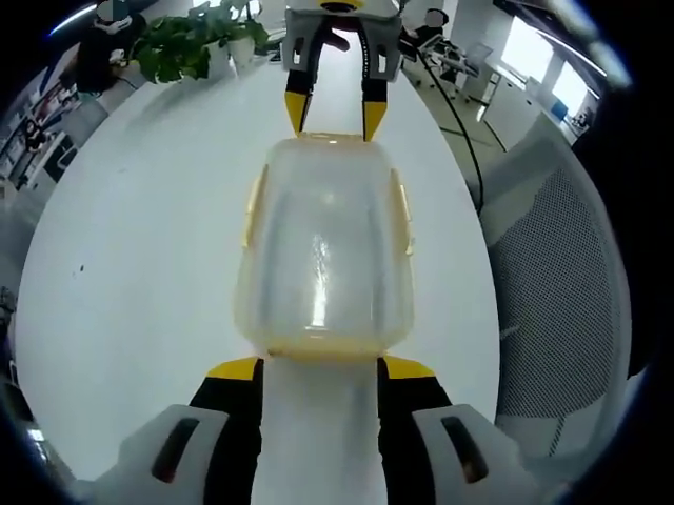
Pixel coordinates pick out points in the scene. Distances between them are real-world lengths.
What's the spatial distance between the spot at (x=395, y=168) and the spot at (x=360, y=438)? 30.4 centimetres
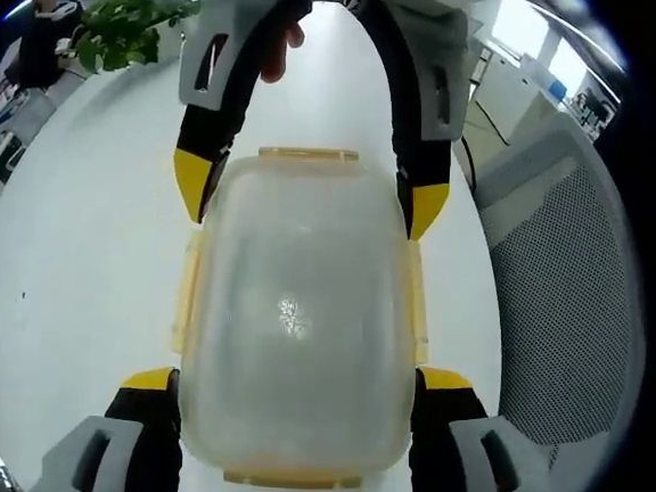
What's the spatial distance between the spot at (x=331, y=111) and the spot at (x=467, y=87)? 23.4 centimetres
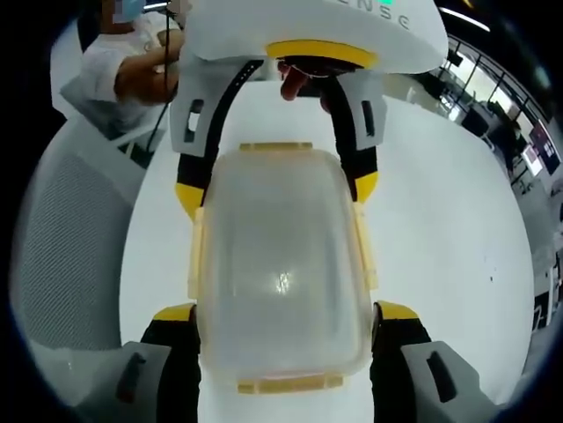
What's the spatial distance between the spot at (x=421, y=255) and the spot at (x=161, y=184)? 35.6 centimetres
